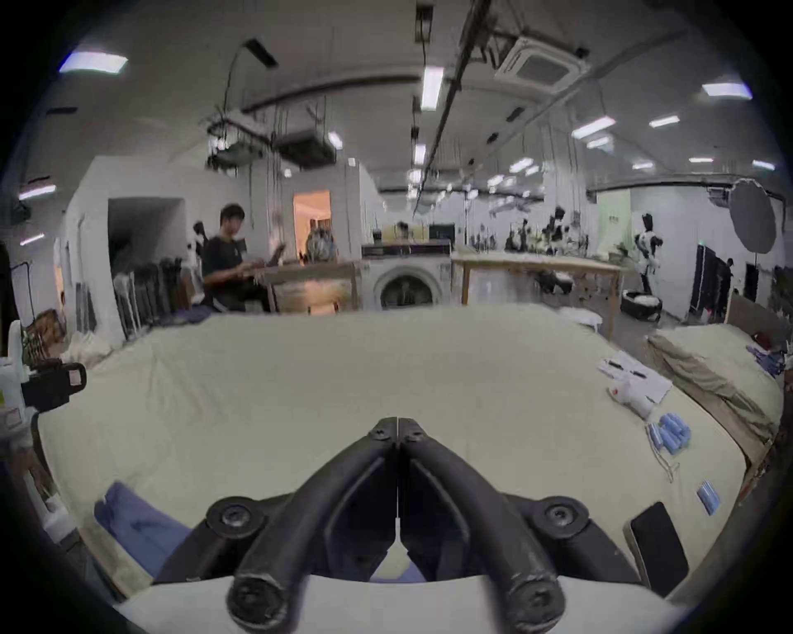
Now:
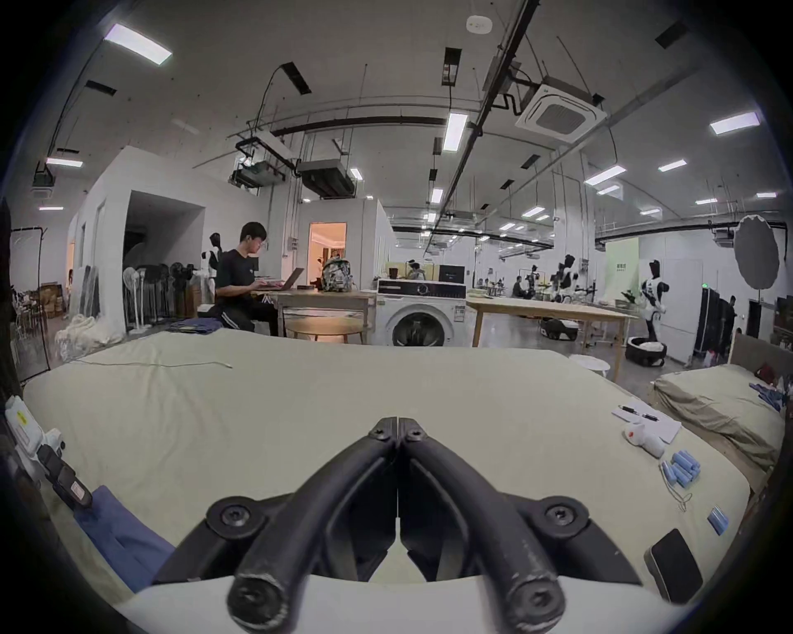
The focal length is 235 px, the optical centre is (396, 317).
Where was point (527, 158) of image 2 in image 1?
[511, 111]
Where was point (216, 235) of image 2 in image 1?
[199, 224]
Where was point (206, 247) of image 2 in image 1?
[190, 238]
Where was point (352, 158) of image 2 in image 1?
[329, 124]
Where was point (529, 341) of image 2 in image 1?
[523, 296]
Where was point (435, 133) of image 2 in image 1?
[413, 91]
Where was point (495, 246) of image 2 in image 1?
[485, 202]
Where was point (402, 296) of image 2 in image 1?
[386, 260]
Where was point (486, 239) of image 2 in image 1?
[475, 195]
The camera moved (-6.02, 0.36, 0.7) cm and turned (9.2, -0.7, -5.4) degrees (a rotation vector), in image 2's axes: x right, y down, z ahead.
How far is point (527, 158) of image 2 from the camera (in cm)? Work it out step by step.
Same point in image 1: (511, 111)
Lens distortion: too large to triangulate
Depth by eye: about 574.3 cm
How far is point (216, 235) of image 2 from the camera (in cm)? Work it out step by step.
Same point in image 1: (199, 224)
Lens distortion: too large to triangulate
Depth by eye: about 299.1 cm
